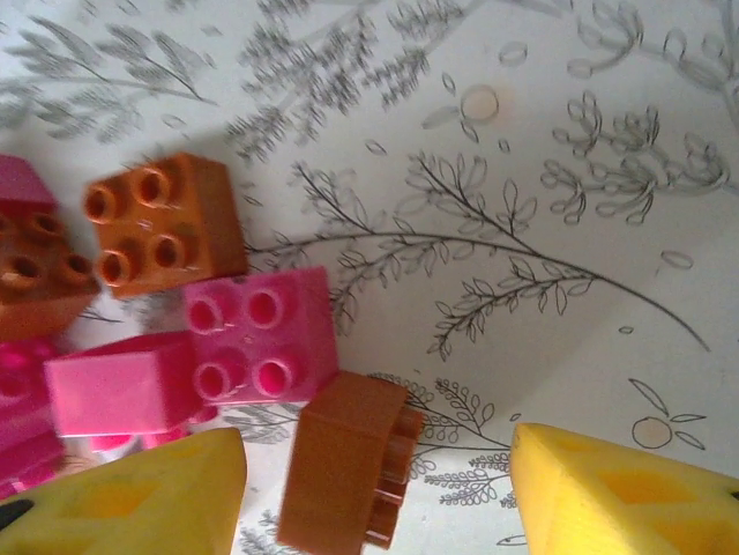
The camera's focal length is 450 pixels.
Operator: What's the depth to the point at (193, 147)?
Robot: 13.0 cm
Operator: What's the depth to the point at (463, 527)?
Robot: 12.0 cm
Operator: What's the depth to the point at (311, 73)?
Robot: 12.0 cm
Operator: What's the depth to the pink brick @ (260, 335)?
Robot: 10.8 cm
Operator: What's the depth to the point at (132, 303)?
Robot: 13.8 cm
